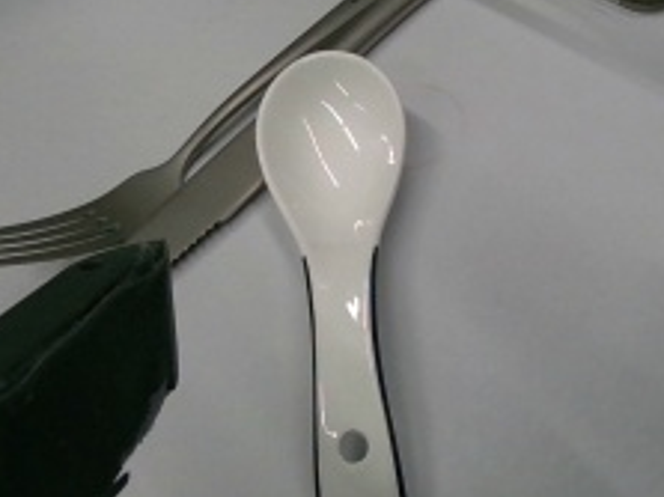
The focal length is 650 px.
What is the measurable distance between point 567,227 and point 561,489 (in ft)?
0.219

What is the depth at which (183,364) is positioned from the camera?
16.4 cm

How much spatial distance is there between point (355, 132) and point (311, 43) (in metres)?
0.065

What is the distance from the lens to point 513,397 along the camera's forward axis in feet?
0.461

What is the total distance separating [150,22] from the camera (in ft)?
0.876

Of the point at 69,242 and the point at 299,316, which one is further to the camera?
the point at 69,242

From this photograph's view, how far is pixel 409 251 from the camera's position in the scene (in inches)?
6.70

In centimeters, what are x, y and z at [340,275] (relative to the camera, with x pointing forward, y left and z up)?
(15.8, -0.3, -0.6)

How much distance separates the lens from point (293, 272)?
0.174 m

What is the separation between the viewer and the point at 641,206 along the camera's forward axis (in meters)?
0.162

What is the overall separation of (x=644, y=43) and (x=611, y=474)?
0.471 feet

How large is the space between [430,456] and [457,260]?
0.051m

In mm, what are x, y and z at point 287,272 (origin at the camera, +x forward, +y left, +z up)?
(174, 11, -6)

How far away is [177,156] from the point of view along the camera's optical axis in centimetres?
20.9

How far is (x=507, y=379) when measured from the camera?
14.3cm

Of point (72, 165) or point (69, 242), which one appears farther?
point (72, 165)

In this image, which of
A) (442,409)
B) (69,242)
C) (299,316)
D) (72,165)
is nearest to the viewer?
(442,409)

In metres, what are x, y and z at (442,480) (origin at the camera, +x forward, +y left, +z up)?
(0.133, -0.023, -0.048)

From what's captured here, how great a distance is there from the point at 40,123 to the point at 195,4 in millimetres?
78

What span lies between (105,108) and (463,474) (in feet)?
0.576

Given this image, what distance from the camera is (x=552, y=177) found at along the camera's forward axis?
0.175 m

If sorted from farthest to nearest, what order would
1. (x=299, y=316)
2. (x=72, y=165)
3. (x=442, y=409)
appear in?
1. (x=72, y=165)
2. (x=299, y=316)
3. (x=442, y=409)

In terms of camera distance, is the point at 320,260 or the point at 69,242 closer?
the point at 320,260
